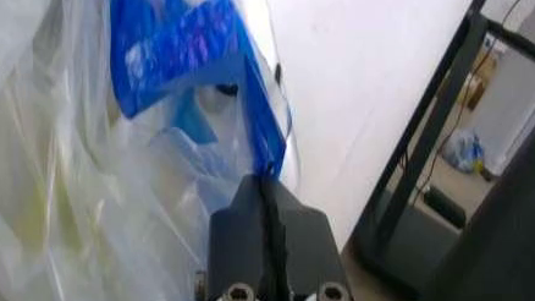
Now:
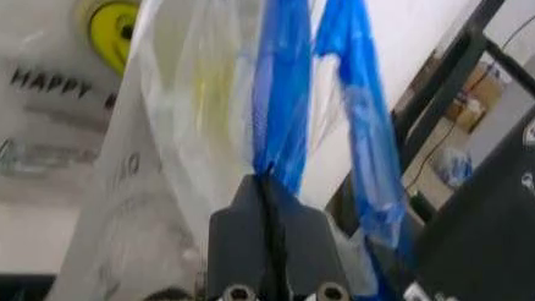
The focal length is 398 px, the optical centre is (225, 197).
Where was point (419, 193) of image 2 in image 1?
[433, 188]
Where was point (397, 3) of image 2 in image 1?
[403, 15]
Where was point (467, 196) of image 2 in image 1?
[504, 197]
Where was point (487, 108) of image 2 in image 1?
[485, 80]
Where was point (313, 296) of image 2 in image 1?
on the gripper
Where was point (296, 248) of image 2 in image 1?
on the gripper
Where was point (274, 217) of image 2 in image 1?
on the gripper
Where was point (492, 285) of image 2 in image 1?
out of view
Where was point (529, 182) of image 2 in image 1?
out of view
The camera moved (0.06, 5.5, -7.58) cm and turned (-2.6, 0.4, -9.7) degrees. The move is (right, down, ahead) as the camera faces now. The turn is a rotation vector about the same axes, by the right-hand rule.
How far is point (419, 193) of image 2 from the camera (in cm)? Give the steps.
In image 1: (433, 188)
Lens distortion: small
Corrected for the turn = (433, 188) rotated by (2.6, -0.4, 9.7) degrees = (430, 205)
Disparity in y = 205 - 193 = 12 px
Pixels from centre = 205 - 197 = 8 px
Depth = (focal length * move down - pixels from centre * move ahead) / disparity = (398 * 5.5 - 8 * (-7.58)) / 12 = (2189 - (-60.64)) / 12 = 2249.64 / 12 = 187.5 cm
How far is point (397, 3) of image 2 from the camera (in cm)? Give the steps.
In image 1: (403, 15)
Lens distortion: small, but non-square pixels can throw off triangulation
Estimated depth ~ 57.1 cm
